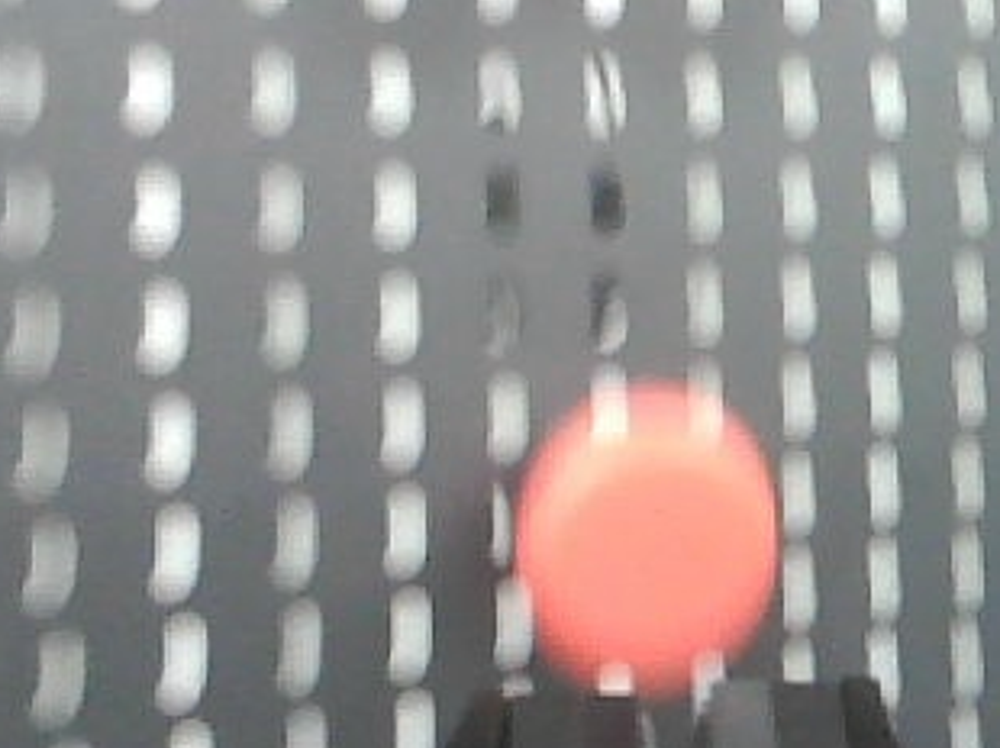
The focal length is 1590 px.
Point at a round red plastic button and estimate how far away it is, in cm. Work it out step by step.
Pixel: (646, 546)
Edges: (646, 385), (646, 694)
Size in pixels = 694 - 385 = 309 px
True size ~ 4.7 cm
Depth = focal length * true size / size in pixels = 1590 * 4.7 / 309 = 24.2 cm
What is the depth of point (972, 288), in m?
0.26
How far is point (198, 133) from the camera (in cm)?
21.0
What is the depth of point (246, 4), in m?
0.21
